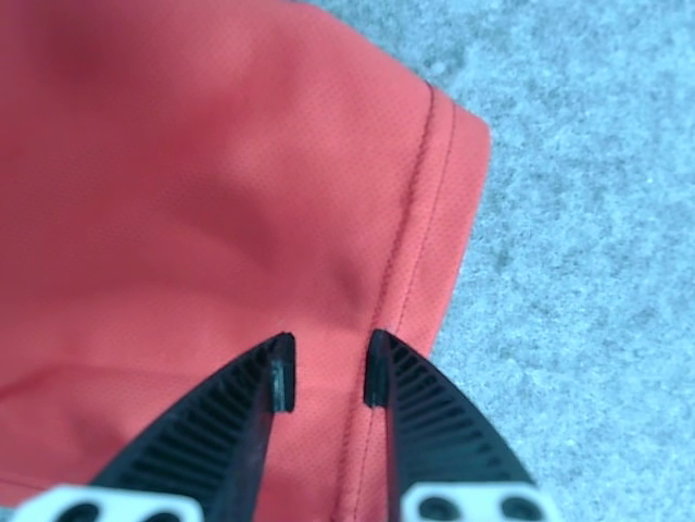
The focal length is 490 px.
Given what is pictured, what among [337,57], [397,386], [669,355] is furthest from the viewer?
[669,355]

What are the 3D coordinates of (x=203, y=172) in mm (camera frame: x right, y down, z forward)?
(-39, -24, 139)

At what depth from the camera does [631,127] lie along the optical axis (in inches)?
5.89

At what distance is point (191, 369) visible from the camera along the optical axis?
0.15 meters

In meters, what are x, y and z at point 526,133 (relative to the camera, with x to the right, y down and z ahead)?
(0.056, -0.037, 0.150)

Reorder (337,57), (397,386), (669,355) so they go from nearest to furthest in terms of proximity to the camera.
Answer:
(397,386)
(337,57)
(669,355)

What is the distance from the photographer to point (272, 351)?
116 millimetres

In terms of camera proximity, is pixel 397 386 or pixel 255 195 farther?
pixel 255 195

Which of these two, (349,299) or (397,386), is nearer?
(397,386)

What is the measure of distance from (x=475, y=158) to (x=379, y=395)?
0.07m

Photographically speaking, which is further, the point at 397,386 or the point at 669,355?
the point at 669,355

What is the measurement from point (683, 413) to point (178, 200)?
0.17 metres

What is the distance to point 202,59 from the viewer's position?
0.438 feet

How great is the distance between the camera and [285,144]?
135mm

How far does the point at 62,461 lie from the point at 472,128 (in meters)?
0.16

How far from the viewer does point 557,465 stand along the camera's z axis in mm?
164

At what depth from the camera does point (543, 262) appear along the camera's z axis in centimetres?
15.5

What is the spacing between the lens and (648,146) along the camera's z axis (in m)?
0.15

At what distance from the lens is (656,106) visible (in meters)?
0.15

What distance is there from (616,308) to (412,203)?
0.08m

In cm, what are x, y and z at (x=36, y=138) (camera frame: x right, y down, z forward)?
(-8.7, -3.4, 14.1)

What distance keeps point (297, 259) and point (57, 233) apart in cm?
7.1
